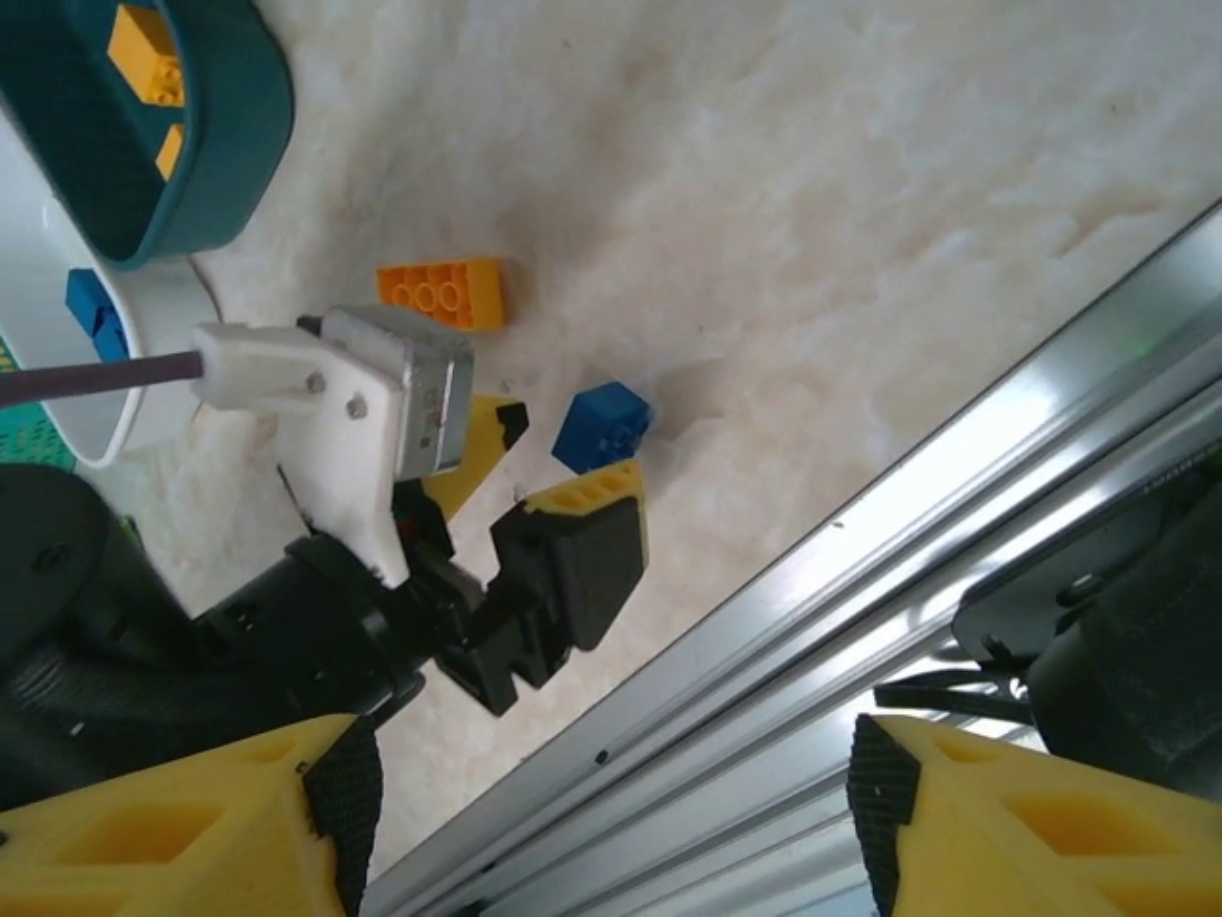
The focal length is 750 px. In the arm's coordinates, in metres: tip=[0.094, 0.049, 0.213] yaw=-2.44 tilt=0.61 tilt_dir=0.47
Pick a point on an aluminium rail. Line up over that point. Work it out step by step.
Aluminium rail: pixel (919, 574)
Going straight down, the gripper lands at: (951, 410)
Offset right in the picture ≈ -0.003 m
Offset up in the picture ≈ -0.066 m
Picture right, in the arm's axes = (cos(yaw), sin(yaw)) = (cos(-2.44), sin(-2.44)) = (-0.764, -0.645)
Picture up, in the arm's axes = (-sin(yaw), cos(yaw)) = (0.645, -0.764)
Move = offset right · picture right + offset up · picture up = -0.003 · (-0.764, -0.645) + (-0.066) · (0.645, -0.764) = (-0.040, 0.052) m
New position = tip + move = (0.094, 0.049) + (-0.040, 0.052) = (0.054, 0.101) m
Length of the move = √((-0.040)² + 0.052²) = 0.066 m
Lined up before moving (within 0.02 m)? 0.066 ≥ 0.02, so no
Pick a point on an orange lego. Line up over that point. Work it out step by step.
Orange lego: pixel (445, 289)
Going straight down, the gripper lands at: (951, 410)
Offset right in the picture ≈ -0.216 m
Offset up in the picture ≈ 0.032 m
Picture right, in the arm's axes = (cos(yaw), sin(yaw)) = (cos(-2.44), sin(-2.44)) = (-0.764, -0.645)
Picture up, in the arm's axes = (-sin(yaw), cos(yaw)) = (0.645, -0.764)
Move = offset right · picture right + offset up · picture up = -0.216 · (-0.764, -0.645) + 0.032 · (0.645, -0.764) = (0.186, 0.115) m
New position = tip + move = (0.094, 0.049) + (0.186, 0.115) = (0.280, 0.164) m
Length of the move = √(0.186² + 0.115²) = 0.219 m
Lined up before moving (within 0.02 m)? 0.219 ≥ 0.02, so no
